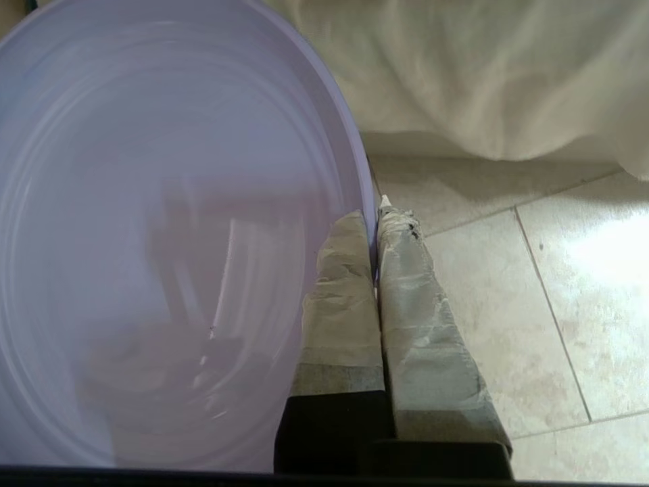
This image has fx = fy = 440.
Input: Estimate the distance between the camera and the spot at pixel [31, 239]. Answer in inches. Round it. Return JSON.
Output: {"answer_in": 7}
Input: Please compare the spot at pixel [130, 239] and the spot at pixel [288, 89] and say which is nearer to the camera. Return JSON.
Output: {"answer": "spot at pixel [288, 89]"}
Input: For the spot at pixel [647, 408] and the spot at pixel [622, 47], how much farther from the camera is the first? Answer in inches. Round it. Return JSON.
Output: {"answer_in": 15}
Input: How far from the camera would you say the spot at pixel [80, 322] is? Answer in inches. Round it. Return JSON.
Output: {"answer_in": 7}
Input: The spot at pixel [23, 320] is less than 20 inches from camera, true? Return JSON.
Output: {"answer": true}
Input: Distance from the spot at pixel [80, 322] to the spot at pixel [622, 47]? Answer in inches. Round it. Return JSON.
Output: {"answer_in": 11}
Input: Using depth, how far is the spot at pixel [130, 239] from the spot at pixel [647, 408]? Answer in inches. Round it. Return JSON.
Output: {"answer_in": 28}
